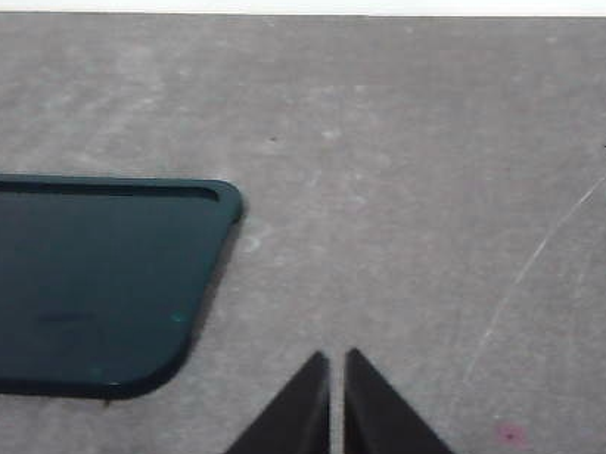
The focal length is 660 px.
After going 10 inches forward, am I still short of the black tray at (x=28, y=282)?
no
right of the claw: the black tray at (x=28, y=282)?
no
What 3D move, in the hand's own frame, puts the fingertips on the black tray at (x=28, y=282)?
left by 5.9 inches, down by 3.1 inches, forward by 7.5 inches
